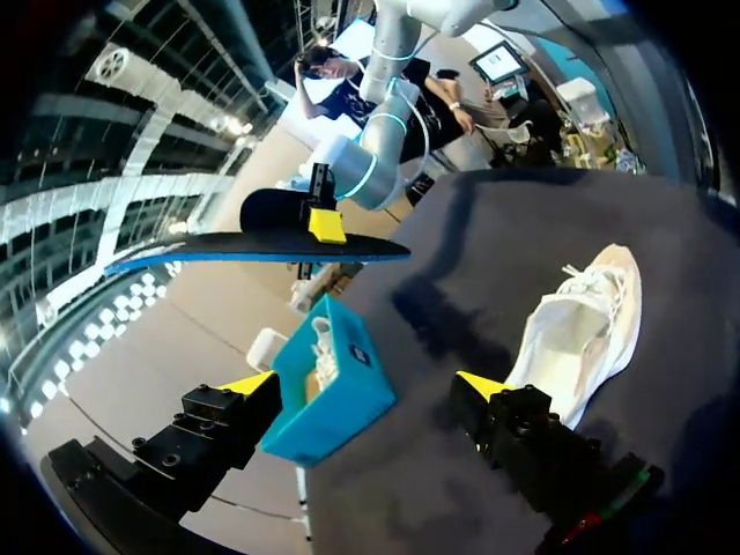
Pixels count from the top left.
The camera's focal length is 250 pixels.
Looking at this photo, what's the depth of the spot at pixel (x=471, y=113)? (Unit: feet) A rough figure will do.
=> Looks like 5 feet.
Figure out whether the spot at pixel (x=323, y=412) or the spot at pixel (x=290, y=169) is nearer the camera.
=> The spot at pixel (x=323, y=412), by the look of it.
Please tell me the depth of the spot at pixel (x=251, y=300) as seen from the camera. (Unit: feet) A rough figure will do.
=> Estimated at 8 feet.
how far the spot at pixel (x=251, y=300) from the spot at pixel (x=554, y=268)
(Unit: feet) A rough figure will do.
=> That's roughly 9 feet.
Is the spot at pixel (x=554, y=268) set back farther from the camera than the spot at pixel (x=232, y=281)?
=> no
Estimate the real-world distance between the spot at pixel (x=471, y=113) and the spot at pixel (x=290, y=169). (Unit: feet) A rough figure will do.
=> About 5 feet.
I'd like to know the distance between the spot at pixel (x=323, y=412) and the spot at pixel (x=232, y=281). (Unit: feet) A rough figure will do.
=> Straight line: 8 feet.
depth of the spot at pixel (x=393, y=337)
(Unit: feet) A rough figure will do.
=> About 2 feet from the camera.
